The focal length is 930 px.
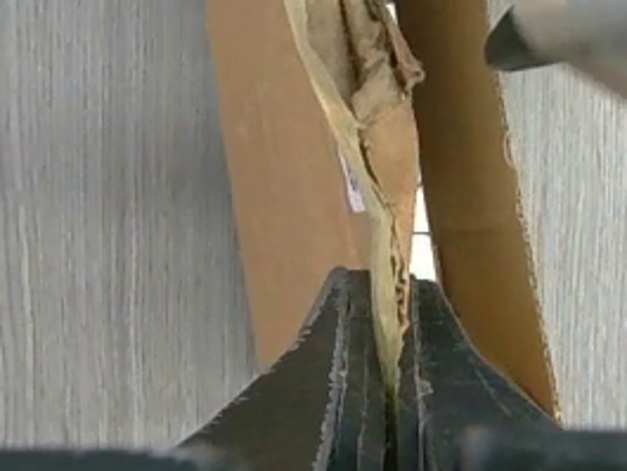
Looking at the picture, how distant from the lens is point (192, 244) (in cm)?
34.2

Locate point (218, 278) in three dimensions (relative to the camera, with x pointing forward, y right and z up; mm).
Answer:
(343, -33, -15)

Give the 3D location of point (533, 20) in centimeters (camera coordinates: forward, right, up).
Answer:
(8.0, 2.0, 1.9)

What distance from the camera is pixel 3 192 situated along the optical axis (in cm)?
33.7

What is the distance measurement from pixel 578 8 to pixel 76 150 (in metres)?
0.285

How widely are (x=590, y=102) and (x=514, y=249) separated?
0.097 m

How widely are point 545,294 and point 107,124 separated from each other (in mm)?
173

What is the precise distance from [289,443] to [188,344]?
268 mm

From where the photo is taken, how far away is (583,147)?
1.125 ft

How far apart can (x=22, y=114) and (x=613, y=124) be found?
0.706 ft

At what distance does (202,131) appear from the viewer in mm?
337

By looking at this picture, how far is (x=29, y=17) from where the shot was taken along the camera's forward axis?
33.0 cm

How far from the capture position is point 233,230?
0.341m

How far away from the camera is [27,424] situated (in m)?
0.347

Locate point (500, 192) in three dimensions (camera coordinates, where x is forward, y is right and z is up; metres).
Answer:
(0.272, 0.056, 0.013)

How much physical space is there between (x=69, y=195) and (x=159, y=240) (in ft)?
0.115

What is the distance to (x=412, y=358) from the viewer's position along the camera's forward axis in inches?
4.15

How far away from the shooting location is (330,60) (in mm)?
121
